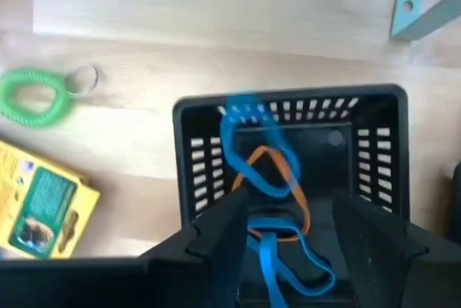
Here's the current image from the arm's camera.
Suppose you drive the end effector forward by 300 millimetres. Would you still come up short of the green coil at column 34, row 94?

No.

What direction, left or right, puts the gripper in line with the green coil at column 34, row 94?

left

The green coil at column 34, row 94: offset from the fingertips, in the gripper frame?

Left 179 millimetres, up 25 millimetres, forward 104 millimetres.

